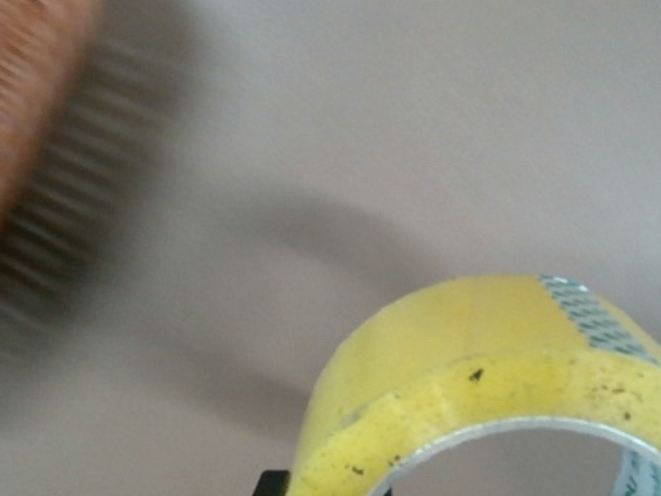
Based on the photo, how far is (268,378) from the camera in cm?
30.1

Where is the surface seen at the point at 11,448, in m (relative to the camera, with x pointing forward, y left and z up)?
(0.316, 0.167, -0.105)

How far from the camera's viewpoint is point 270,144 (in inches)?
11.17

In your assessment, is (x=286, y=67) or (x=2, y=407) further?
(x=2, y=407)

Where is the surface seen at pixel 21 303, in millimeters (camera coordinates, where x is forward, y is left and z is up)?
(301, 151, -28)

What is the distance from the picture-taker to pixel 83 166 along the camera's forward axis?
0.288 m

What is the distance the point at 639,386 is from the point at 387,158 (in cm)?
19.1

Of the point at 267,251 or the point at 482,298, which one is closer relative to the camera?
the point at 482,298

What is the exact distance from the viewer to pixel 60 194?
0.955ft

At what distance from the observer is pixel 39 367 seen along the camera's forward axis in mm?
307

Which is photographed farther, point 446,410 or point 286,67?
point 286,67

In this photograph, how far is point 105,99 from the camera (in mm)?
283

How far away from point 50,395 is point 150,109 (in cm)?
15.3

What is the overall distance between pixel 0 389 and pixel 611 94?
0.329 meters

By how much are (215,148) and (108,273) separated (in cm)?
8.0

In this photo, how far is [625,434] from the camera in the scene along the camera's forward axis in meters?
0.108

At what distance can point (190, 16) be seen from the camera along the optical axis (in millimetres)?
276
